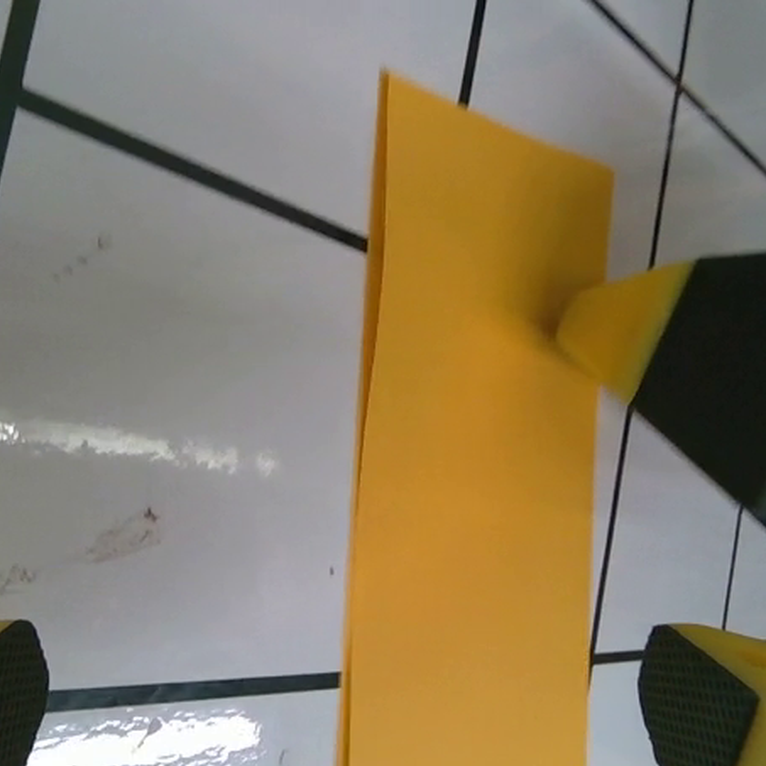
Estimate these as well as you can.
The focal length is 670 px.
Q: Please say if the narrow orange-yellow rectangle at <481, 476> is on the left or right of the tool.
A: Right.
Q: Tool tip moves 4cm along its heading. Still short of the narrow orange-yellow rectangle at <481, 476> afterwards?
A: Yep
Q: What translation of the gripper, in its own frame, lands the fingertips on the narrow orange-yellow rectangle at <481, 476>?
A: Right by 3.8cm / down by 2.4cm / forward by 8.6cm.
